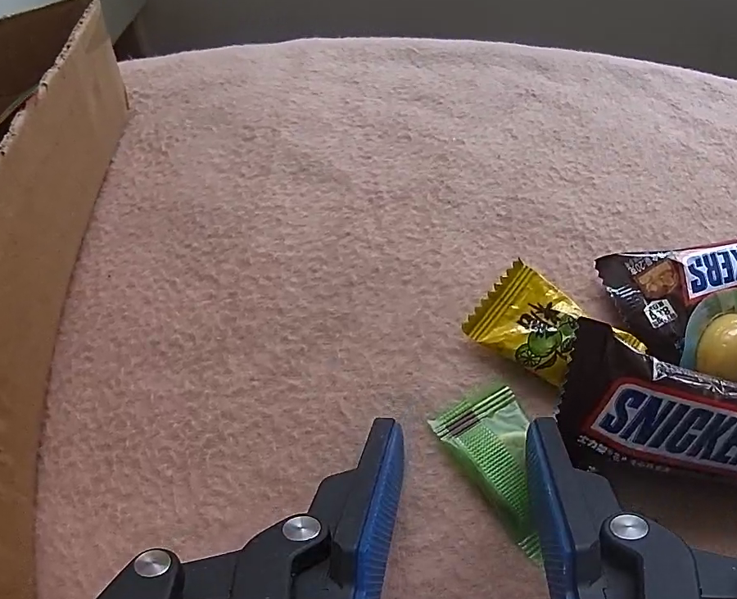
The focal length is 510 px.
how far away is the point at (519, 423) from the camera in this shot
The depth of the point at (519, 423) is 12.4 centimetres.

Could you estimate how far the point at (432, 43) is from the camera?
The picture puts the point at (432, 43) at a depth of 23.0 centimetres.

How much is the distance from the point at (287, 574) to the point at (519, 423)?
Between the point at (287, 574) and the point at (519, 423), the distance is 7.6 centimetres.

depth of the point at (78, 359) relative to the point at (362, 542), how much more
Taking the point at (362, 542) as the reference, the point at (78, 359) is farther away by 6.5 centimetres.

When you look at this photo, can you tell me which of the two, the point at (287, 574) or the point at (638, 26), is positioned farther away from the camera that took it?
Depth comparison of the point at (287, 574) and the point at (638, 26): the farther is the point at (638, 26).

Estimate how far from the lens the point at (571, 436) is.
The picture puts the point at (571, 436) at a depth of 11.6 centimetres.

